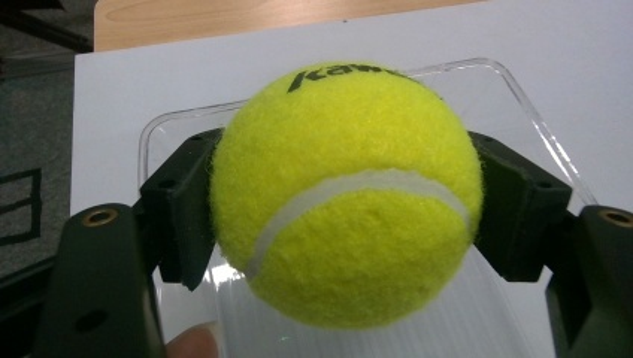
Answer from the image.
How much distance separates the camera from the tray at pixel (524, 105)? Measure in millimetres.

Roughly 137 mm from the viewpoint.

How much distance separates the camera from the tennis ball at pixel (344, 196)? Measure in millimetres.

Roughly 66 mm from the viewpoint.

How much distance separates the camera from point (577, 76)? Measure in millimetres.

Roughly 249 mm from the viewpoint.

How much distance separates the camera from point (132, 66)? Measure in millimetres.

Roughly 234 mm from the viewpoint.

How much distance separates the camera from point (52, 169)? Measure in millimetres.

Roughly 924 mm from the viewpoint.

